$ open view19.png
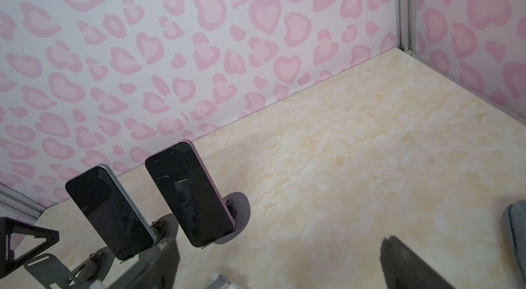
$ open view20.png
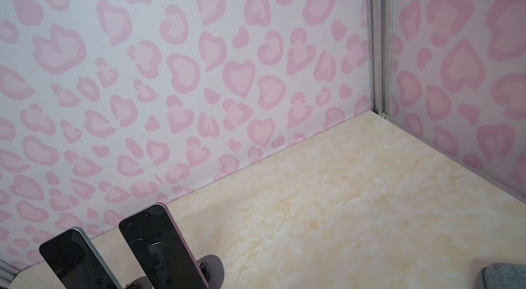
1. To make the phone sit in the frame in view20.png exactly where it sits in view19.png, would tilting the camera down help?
yes
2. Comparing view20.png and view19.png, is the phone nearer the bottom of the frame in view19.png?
no
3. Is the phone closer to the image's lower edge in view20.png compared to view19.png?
yes
